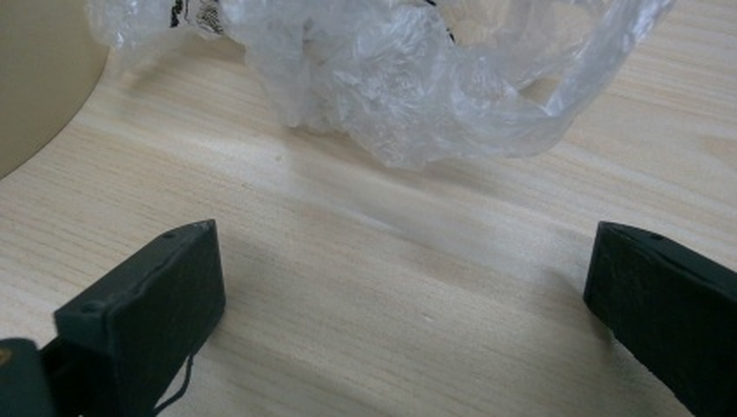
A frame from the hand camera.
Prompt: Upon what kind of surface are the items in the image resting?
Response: A light wood-grain surface

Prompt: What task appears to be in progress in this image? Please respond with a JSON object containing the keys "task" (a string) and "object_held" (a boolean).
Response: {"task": "open gripper positioned near a crumpled bag, possibly to pick it up", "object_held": false}

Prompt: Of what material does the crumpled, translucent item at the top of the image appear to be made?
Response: Thin clear plastic

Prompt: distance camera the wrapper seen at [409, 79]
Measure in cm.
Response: 9.3

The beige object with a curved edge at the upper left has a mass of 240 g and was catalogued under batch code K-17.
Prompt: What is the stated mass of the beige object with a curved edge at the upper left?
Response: 240 g

